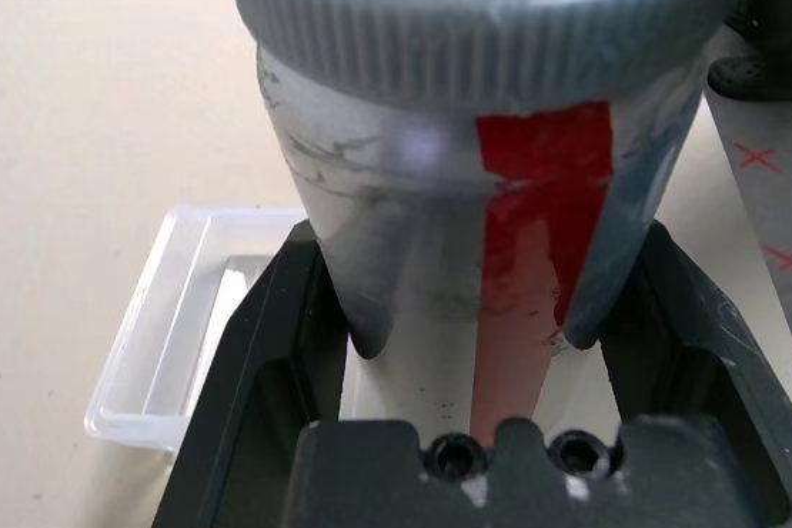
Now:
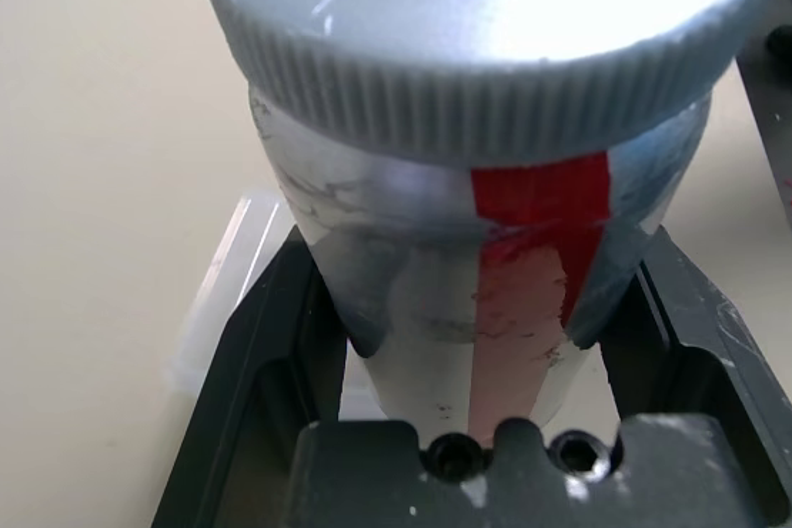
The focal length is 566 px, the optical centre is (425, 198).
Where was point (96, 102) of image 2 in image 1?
out of view
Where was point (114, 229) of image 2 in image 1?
[25, 261]
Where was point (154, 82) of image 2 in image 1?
[65, 92]
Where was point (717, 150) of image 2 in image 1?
hidden
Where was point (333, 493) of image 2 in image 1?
on the gripper
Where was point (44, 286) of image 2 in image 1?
out of view
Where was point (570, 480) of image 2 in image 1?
on the gripper
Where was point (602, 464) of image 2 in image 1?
on the gripper
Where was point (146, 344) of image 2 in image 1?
[66, 389]
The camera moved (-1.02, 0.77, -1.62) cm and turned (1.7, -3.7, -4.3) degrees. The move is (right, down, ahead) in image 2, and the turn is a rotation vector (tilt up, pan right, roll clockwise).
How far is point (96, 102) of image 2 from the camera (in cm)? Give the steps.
Same point in image 1: out of view, so can't triangulate
Depth by eye ≈ 32.2 cm
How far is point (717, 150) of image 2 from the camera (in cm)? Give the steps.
Same point in image 1: hidden, so can't triangulate
Depth by eye ≈ 29.8 cm
